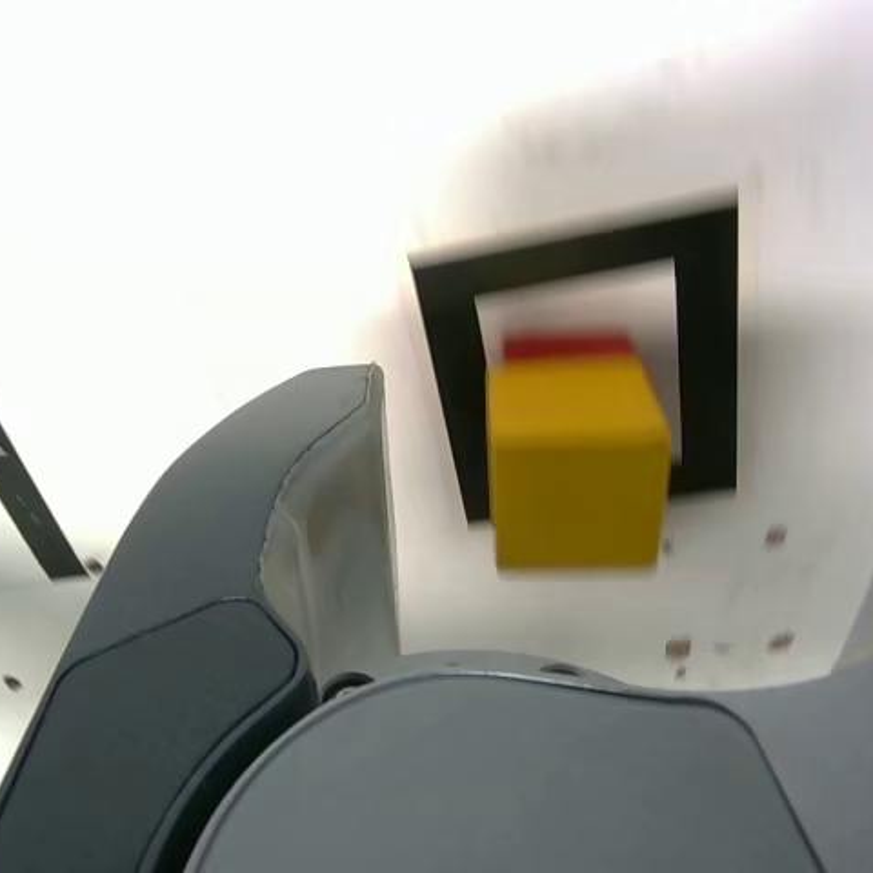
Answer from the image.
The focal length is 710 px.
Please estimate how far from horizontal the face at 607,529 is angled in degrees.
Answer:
1
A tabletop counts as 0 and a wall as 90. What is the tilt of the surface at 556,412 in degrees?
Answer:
89
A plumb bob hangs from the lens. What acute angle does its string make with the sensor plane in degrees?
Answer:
59
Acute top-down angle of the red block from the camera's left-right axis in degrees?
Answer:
4
